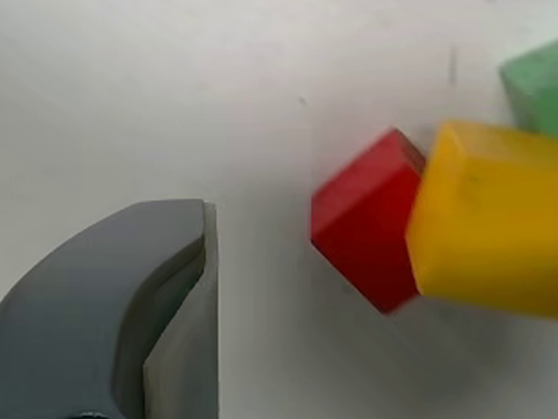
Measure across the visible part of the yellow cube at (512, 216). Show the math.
True span ≈ 5.0 cm
Edge pixels: (493, 307), (531, 134)
Span in the image = sqrt((531 - 493)^2 + (307 - 134)^2) = 177 px
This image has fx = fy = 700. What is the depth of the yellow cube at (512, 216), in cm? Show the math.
Depth = focal length * true span / span in the image = 700 * 5.0 / 177 = 19.8 cm
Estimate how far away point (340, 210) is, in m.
0.228
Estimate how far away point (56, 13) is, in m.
0.243
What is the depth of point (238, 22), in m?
0.236
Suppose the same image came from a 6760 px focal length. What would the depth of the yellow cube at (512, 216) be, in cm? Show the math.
Depth = focal length * true span / span in the image = 6760 * 5.0 / 177 = 191.0 cm
